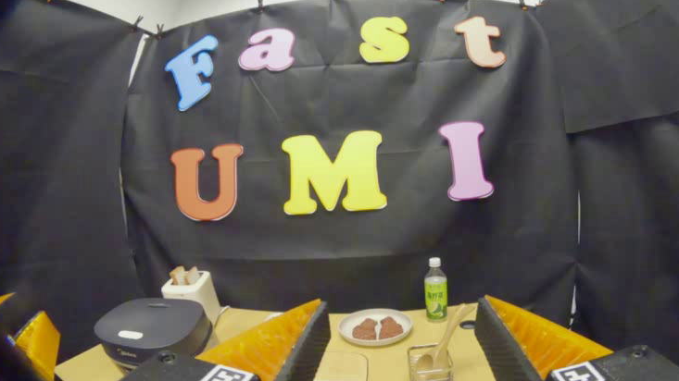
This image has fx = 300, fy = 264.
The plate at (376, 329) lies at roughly 734 mm from the camera.
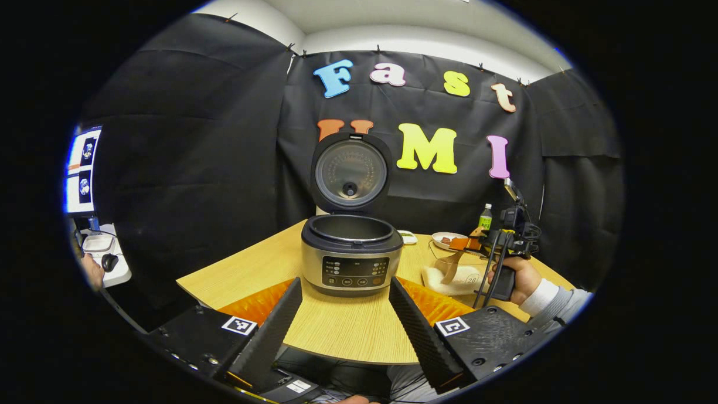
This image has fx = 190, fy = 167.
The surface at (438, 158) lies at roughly 910 mm from the camera.
